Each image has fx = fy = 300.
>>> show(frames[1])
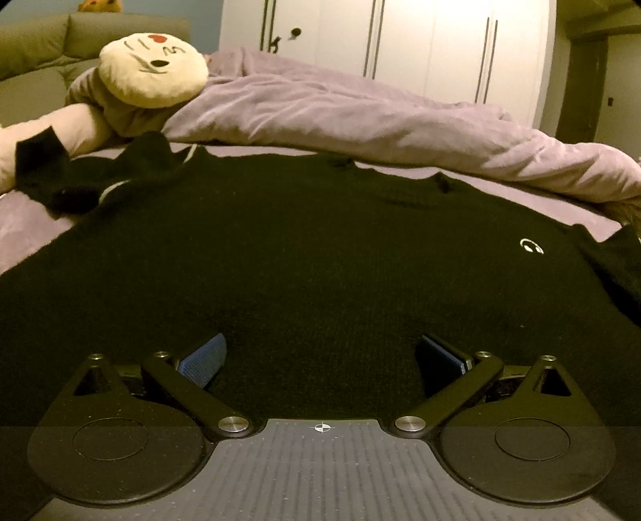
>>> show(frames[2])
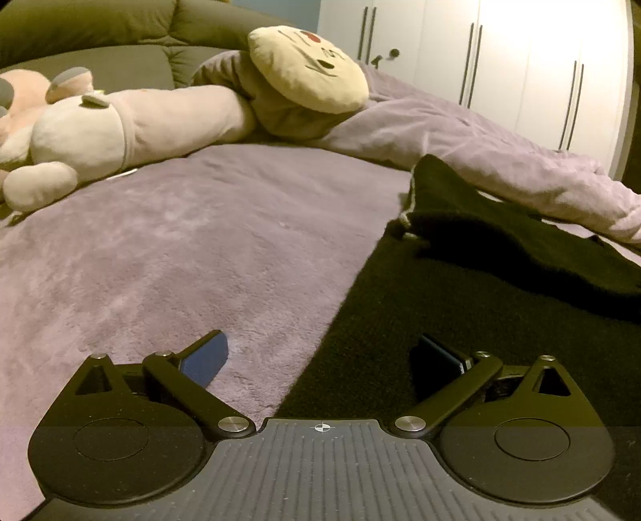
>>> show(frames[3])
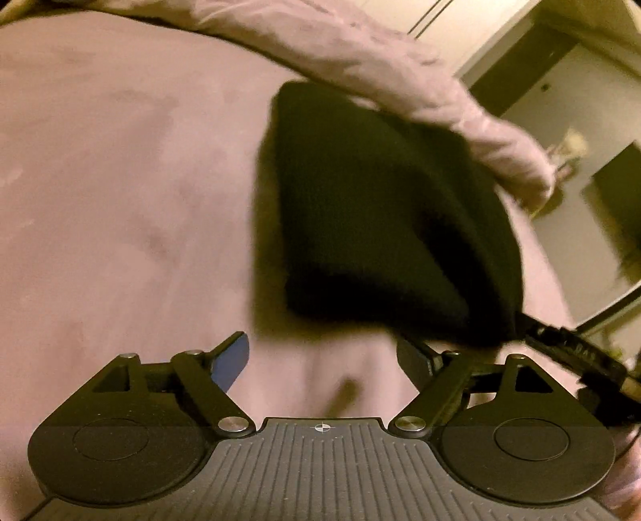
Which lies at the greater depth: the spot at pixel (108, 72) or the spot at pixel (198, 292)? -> I'd go with the spot at pixel (108, 72).
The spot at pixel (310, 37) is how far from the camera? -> About 15.6 in from the camera.
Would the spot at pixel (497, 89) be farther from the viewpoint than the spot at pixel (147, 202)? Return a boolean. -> True
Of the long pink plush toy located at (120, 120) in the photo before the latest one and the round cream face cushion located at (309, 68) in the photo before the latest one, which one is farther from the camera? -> It's the round cream face cushion.
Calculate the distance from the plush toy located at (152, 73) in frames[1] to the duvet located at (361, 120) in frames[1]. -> Just about 17.4 in.
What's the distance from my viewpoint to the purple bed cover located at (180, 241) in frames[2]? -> It's about 8.0 in away.
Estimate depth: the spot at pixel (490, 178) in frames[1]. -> 20.3 in, roughly.
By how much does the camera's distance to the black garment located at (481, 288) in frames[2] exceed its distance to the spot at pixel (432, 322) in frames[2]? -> 1.2 in, approximately.
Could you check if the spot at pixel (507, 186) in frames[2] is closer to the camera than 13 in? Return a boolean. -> False
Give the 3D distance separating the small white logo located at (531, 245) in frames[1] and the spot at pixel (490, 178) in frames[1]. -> Around 11.7 in, point to point.
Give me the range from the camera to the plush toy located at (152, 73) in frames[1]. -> The plush toy located at (152, 73) in frames[1] sits about 17.3 in away.
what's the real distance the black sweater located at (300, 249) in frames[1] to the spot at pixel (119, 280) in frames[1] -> Roughly 5.0 in in a straight line.
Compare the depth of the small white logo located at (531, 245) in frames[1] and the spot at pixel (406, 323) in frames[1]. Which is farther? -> The small white logo located at (531, 245) in frames[1] is the farther one.
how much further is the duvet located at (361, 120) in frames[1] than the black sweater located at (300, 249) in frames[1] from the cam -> The duvet located at (361, 120) in frames[1] is farther by 11.1 in.
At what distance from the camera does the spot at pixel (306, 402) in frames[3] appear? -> 5.2 in, roughly.
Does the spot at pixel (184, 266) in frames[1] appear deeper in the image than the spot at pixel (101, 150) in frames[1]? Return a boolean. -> False
